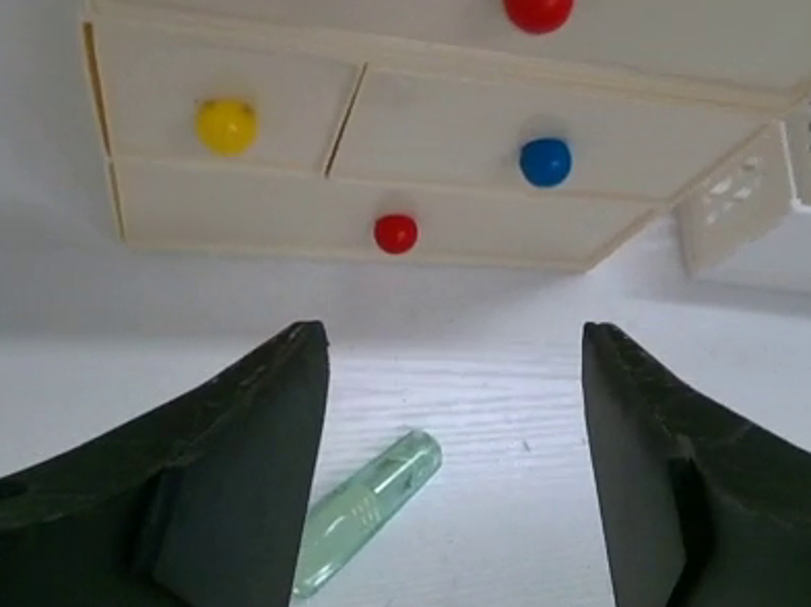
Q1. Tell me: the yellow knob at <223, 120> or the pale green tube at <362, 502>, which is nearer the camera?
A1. yellow knob

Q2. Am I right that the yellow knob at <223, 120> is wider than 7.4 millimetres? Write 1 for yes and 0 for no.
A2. 1

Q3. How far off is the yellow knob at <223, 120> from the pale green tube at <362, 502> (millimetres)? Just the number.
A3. 167

